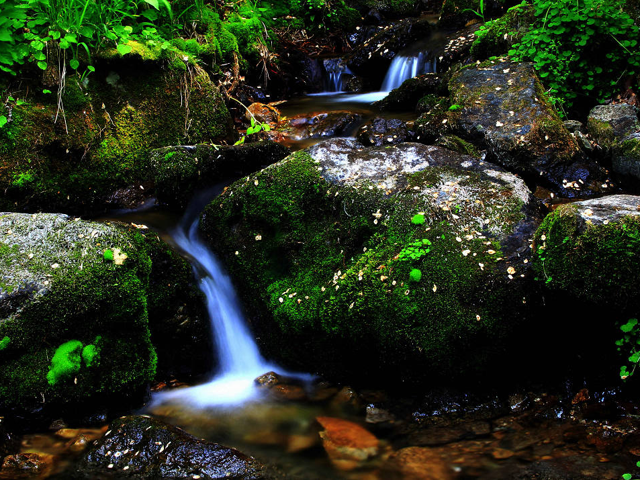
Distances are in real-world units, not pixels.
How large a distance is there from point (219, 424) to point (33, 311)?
149 cm

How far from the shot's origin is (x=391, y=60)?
8981mm

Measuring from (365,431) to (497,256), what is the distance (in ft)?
4.86

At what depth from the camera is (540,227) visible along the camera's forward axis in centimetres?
315

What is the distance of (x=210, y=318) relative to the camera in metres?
4.08

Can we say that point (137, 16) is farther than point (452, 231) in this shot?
Yes

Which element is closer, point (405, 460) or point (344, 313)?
point (405, 460)

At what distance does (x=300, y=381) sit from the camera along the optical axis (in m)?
3.68

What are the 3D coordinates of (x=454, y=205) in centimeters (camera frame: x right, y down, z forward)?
(102, -26, 348)

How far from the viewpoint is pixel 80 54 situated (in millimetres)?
5158

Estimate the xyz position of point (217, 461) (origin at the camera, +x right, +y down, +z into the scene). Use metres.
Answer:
(-0.59, 1.29, 2.70)

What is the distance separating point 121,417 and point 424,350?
2.07 m

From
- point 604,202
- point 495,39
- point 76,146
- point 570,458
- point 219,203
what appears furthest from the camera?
point 495,39

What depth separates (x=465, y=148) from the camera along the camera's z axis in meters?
4.81

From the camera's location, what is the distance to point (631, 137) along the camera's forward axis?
4.69m

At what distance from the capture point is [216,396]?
3.66 meters

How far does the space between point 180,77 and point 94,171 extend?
161cm

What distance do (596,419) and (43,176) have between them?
536cm

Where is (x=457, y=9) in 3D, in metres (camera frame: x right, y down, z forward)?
(2.87, -4.81, 9.63)

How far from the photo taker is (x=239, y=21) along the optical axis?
26.7ft

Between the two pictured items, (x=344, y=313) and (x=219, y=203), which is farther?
(x=219, y=203)

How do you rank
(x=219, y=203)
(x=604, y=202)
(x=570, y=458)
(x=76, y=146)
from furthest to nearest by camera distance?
(x=76, y=146) → (x=219, y=203) → (x=604, y=202) → (x=570, y=458)

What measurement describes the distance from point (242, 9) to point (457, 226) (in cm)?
697
